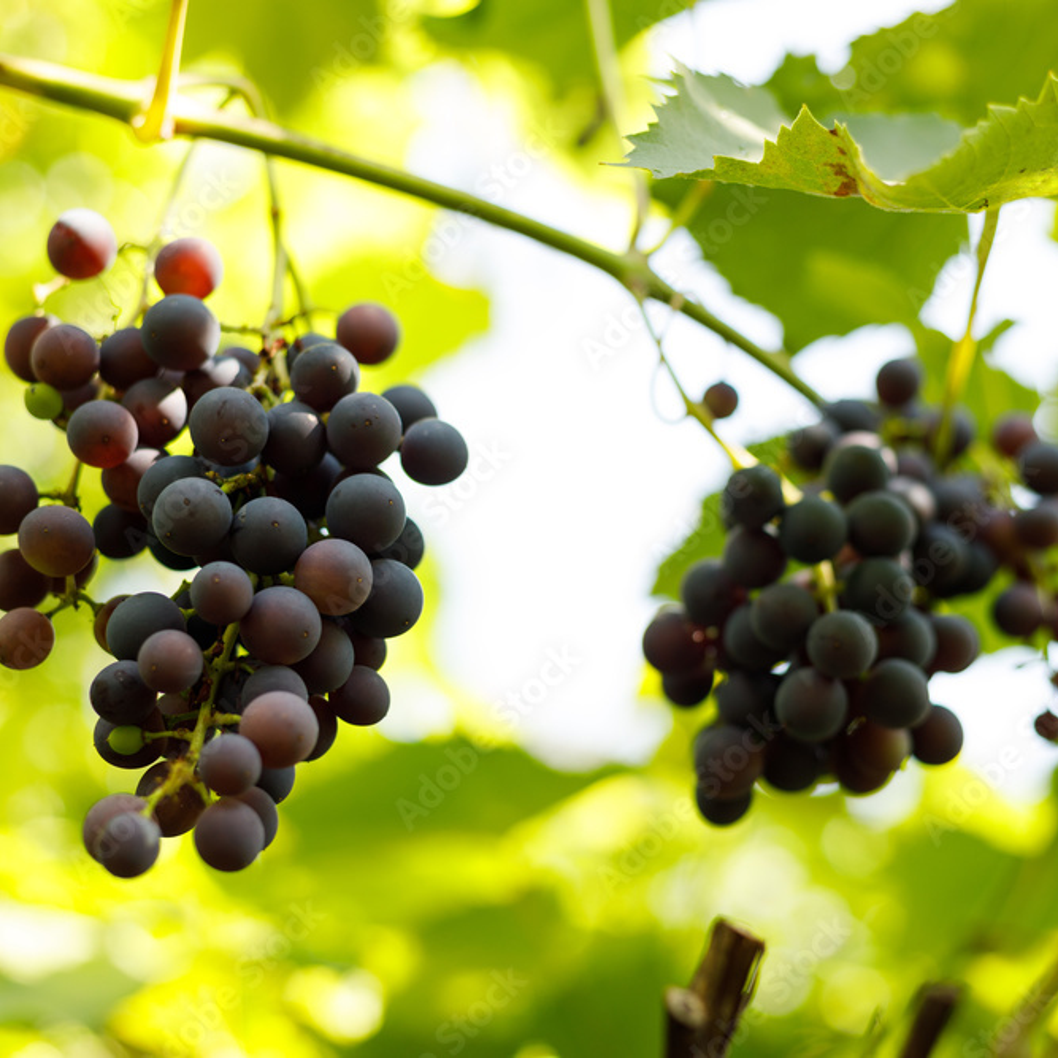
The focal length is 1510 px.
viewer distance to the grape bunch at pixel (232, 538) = 34.5cm
